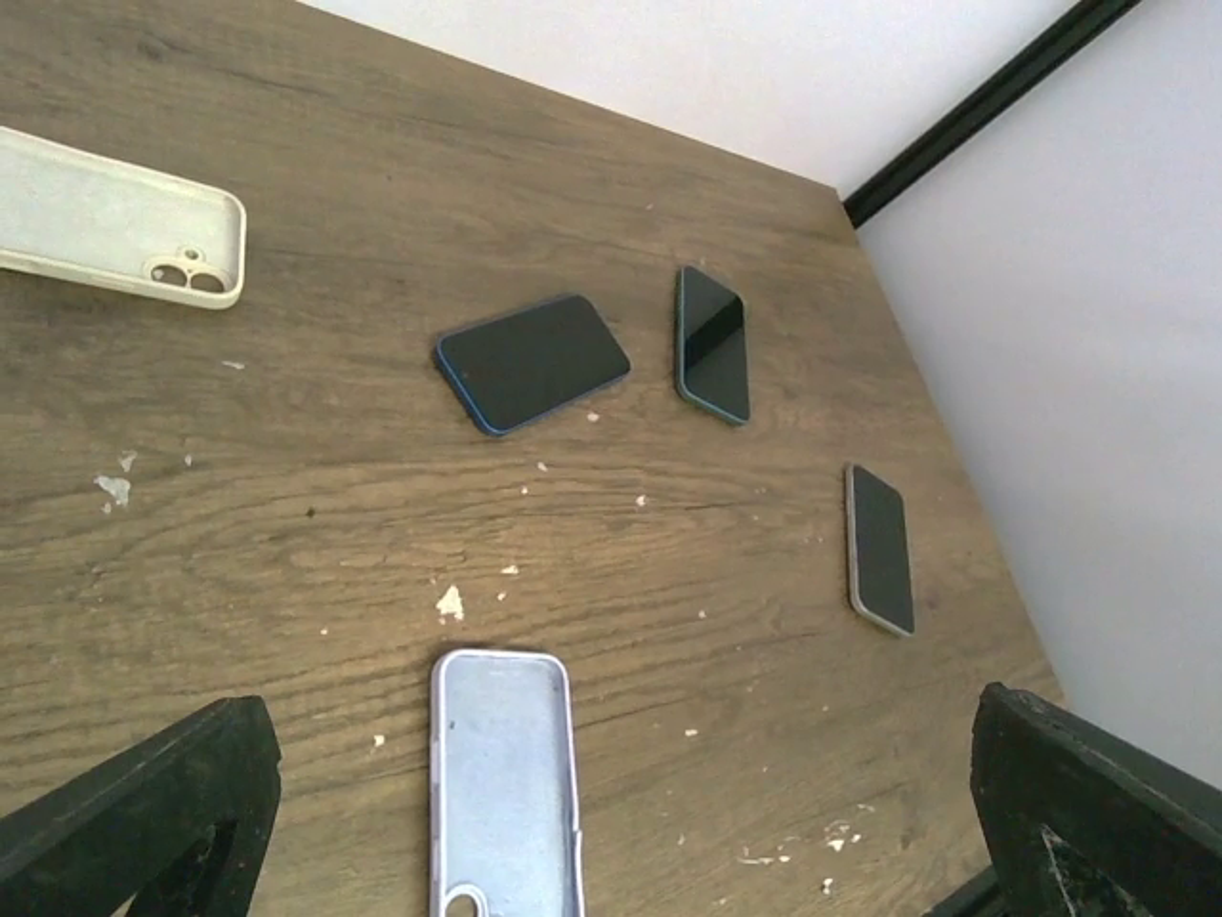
<question>What would the coordinates of the phone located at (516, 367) be in the camera's reference frame (x right, y forward, z up), in mm?</question>
<answer>(-66, 487, 63)</answer>
